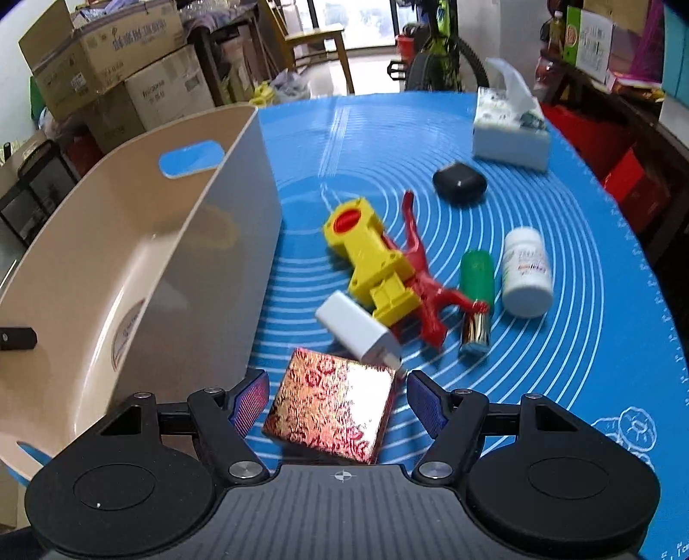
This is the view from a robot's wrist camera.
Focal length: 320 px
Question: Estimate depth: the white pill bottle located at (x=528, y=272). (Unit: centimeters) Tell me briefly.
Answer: Somewhere near 18.5 cm.

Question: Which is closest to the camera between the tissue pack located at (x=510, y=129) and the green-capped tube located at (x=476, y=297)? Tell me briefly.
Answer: The green-capped tube is nearer.

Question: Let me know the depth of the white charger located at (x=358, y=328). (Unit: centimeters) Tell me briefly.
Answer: I'd estimate 17.9 cm.

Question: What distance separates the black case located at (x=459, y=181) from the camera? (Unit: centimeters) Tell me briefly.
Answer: 27.1 cm.

